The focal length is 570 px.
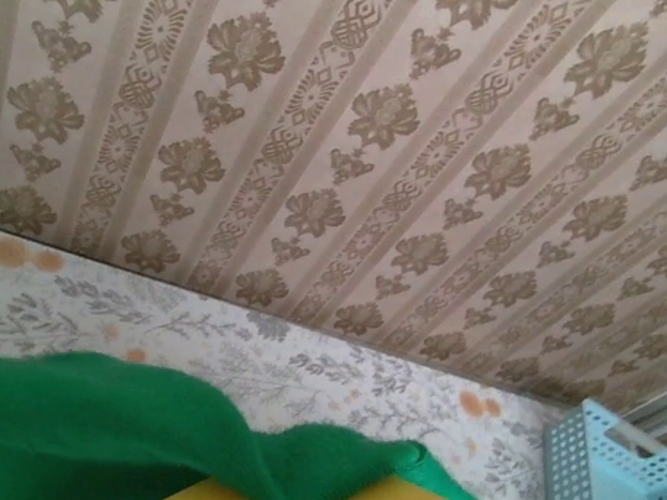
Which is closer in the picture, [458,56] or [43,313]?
[458,56]

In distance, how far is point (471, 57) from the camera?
0.51 metres

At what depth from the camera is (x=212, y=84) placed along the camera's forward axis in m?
0.50

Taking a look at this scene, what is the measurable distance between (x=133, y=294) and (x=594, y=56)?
0.51 m

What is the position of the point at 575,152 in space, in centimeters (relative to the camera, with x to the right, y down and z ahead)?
(23.8, -9.6, 58.5)

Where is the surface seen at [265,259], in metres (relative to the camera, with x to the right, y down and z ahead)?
(-0.081, 0.011, 0.667)

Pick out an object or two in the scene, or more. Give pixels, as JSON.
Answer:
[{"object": "shirt", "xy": [108, 432]}]

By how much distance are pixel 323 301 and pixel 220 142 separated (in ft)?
0.87

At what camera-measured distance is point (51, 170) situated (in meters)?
0.56

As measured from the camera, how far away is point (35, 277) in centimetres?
57.0

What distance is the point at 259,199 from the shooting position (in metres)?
0.60

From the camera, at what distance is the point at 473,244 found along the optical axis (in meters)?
0.67

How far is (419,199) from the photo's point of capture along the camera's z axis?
61.5 cm

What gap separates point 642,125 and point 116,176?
51.6cm

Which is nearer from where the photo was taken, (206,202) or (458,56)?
(458,56)

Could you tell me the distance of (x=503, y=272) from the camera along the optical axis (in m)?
0.71

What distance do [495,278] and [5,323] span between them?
1.806 ft

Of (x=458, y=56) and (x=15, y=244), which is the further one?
(x=15, y=244)
